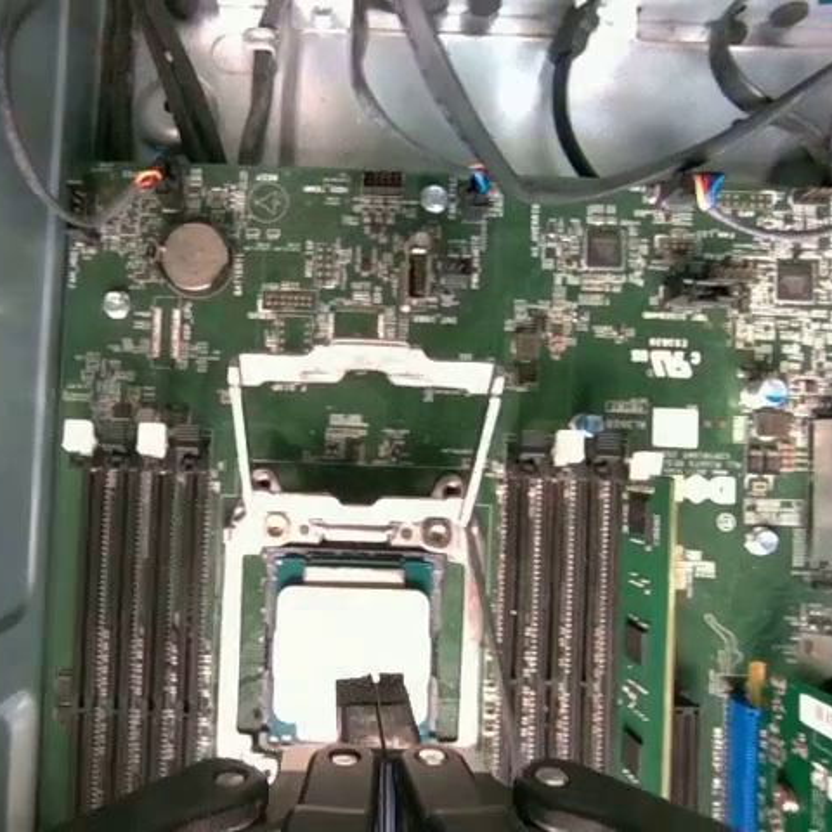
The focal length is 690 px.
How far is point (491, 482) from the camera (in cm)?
20.4
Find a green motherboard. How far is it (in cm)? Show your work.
Pixel: (383, 411)
Endpoints: (56, 497), (810, 497)
Span in pixels = 810 - 56 = 754 px
True span ≈ 22.4 cm
Depth = focal length · true span / span in pixels = 690 · 22.4 / 754 = 20.5 cm
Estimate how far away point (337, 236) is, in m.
0.21
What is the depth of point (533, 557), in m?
0.20
